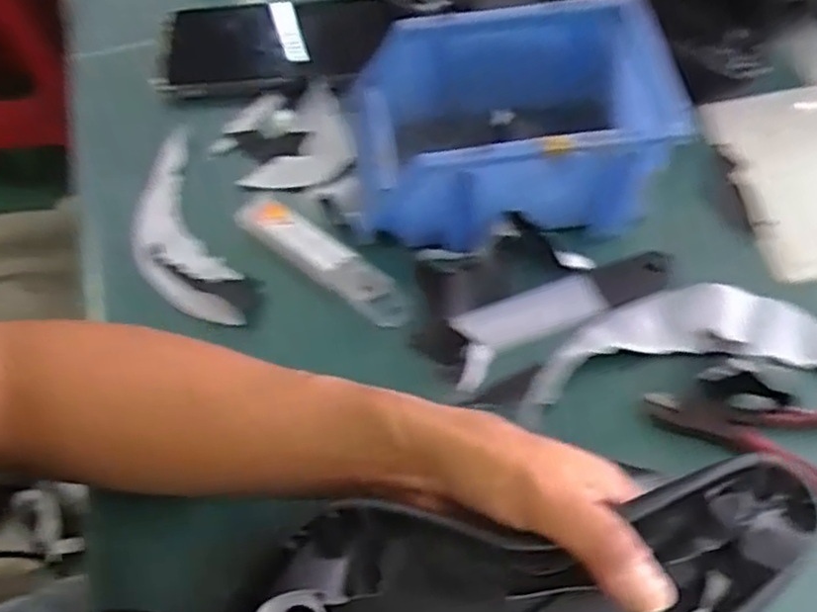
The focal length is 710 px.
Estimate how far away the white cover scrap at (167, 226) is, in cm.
44.5
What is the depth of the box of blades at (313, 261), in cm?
42.2
